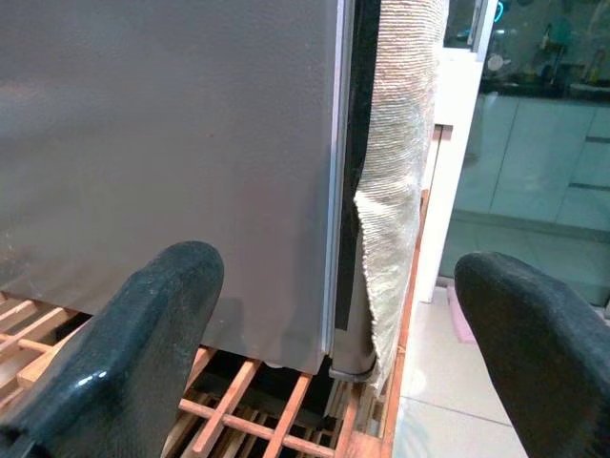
Farther one, the spot at (x=481, y=338) or the spot at (x=69, y=266)?
(1) the spot at (x=481, y=338)
(2) the spot at (x=69, y=266)

(2)

Length of the straight line joining the spot at (x=69, y=266) and the spot at (x=540, y=301)?
(1) 248 millimetres
(2) 541 millimetres
(3) 366 millimetres
(4) 168 millimetres

(3)

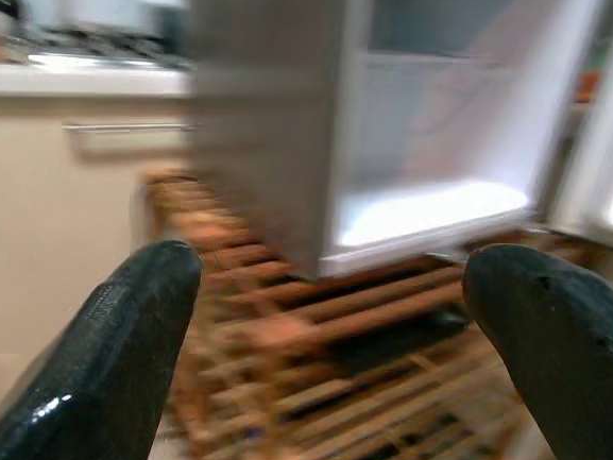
Farther one, the spot at (x=154, y=58) or the spot at (x=223, y=232)?
(1) the spot at (x=223, y=232)
(2) the spot at (x=154, y=58)

(2)

Length of the straight line joining the spot at (x=560, y=69) and the spot at (x=223, y=232)?
(1) 804 millimetres
(2) 472 millimetres
(3) 1370 millimetres
(4) 277 millimetres

(2)

